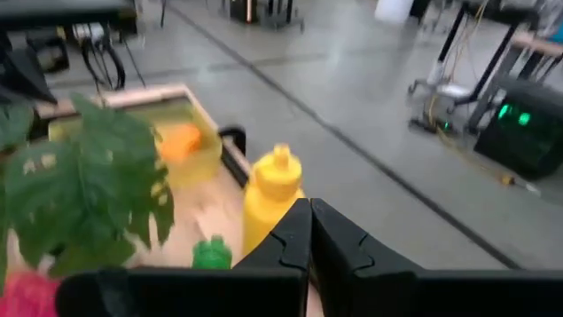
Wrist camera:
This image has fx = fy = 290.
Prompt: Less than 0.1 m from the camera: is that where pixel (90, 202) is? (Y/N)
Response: N

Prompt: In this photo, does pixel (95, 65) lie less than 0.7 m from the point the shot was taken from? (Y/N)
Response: N

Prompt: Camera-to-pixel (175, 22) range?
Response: 4.46 m

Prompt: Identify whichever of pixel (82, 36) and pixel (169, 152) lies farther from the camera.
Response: Pixel (82, 36)

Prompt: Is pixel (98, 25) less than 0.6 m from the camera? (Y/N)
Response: N

